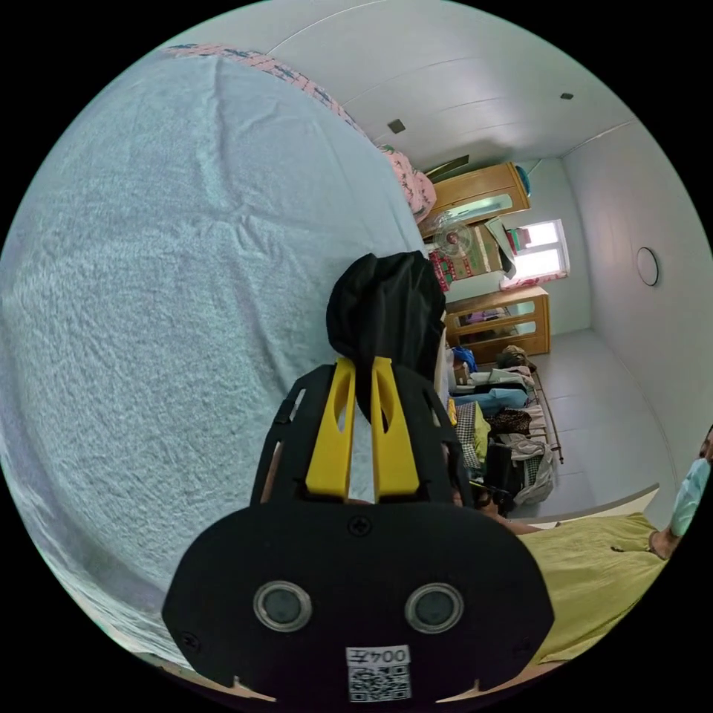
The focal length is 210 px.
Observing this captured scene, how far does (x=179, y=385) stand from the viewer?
118 mm

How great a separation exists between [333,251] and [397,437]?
0.996ft

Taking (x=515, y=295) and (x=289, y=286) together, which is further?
(x=515, y=295)

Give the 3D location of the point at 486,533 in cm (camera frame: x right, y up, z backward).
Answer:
(3.6, -4.8, -4.1)

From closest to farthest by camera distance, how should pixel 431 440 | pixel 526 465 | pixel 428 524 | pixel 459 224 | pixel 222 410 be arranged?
pixel 428 524
pixel 431 440
pixel 222 410
pixel 526 465
pixel 459 224

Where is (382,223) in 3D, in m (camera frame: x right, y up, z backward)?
(0.059, 0.370, -0.482)

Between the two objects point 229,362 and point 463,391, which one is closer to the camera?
point 229,362

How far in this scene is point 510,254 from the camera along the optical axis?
209.4 centimetres

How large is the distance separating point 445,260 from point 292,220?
2.861 metres

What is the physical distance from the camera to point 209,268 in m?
0.143

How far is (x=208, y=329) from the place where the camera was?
0.142 meters

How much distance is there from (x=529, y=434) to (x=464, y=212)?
9.324 feet

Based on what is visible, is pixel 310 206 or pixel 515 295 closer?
pixel 310 206

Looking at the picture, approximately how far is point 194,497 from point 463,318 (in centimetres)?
370.0

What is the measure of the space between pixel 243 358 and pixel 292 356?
57 millimetres

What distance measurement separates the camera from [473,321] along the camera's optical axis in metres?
3.184

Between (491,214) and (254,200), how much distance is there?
3.186m

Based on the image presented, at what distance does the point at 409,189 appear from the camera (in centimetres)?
119.7

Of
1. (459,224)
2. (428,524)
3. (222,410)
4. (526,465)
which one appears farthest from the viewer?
(459,224)

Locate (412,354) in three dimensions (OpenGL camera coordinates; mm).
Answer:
(112, 21, -444)

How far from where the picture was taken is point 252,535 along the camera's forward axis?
4.1 cm

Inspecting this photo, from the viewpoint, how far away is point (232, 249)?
6.33 inches

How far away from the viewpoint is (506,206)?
1881mm
